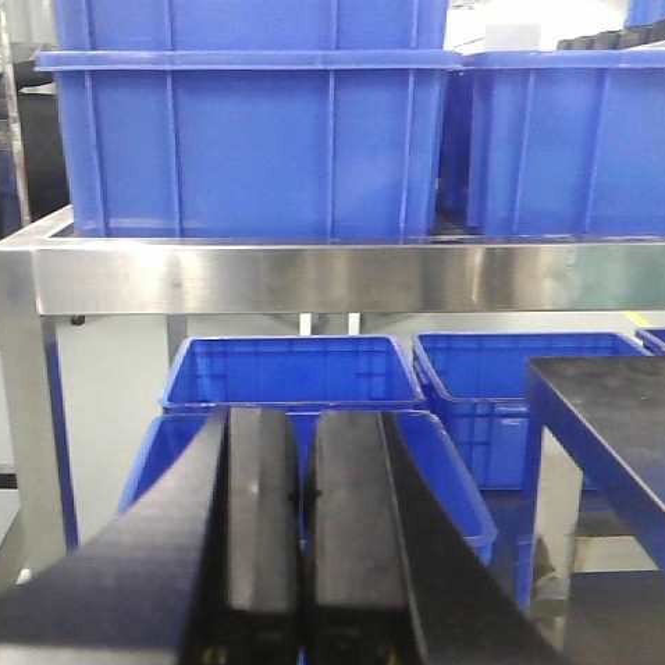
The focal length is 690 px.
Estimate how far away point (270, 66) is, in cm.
55.6
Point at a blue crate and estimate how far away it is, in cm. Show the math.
Position in the image: (233, 145)
Opposite edges: (64, 146), (438, 146)
Size in pixels = 438 - 64 = 374 px
Physical size ≈ 32.5 cm
Distance from the camera = focal length * physical size / size in pixels = 690 * 32.5 / 374 = 60.0 cm
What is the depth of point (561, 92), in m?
0.600
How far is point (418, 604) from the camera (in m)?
0.070
